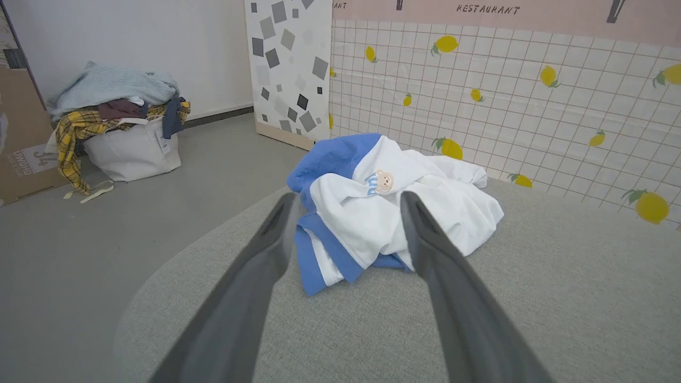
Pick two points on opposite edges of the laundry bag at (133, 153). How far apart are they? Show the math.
True size ≈ 22.6 cm
Edge pixels: (127, 130), (141, 178)
Size in the image = √((141 − 127)² + (178 − 130)²) = 50 px
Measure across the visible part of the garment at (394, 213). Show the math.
True size ≈ 16.7 cm
Edge pixels: (374, 133), (408, 269)
Size in the image = √((408 − 374)² + (269 − 133)²) = 140 px
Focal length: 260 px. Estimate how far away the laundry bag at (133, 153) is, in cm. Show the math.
Distance from the camera = focal length × true size / size in the image = 260 × 22.6 / 50 = 117.5 cm
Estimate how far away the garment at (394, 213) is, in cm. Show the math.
Distance from the camera = focal length × true size / size in the image = 260 × 16.7 / 140 = 31.0 cm
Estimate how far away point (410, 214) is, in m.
0.11
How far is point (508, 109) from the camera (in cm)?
83.1
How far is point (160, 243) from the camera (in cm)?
85.8
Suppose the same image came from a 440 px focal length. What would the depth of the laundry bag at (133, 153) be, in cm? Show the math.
Distance from the camera = focal length × true size / size in the image = 440 × 22.6 / 50 = 198.9 cm
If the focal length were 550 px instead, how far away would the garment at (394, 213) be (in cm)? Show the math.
Distance from the camera = focal length × true size / size in the image = 550 × 16.7 / 140 = 65.6 cm
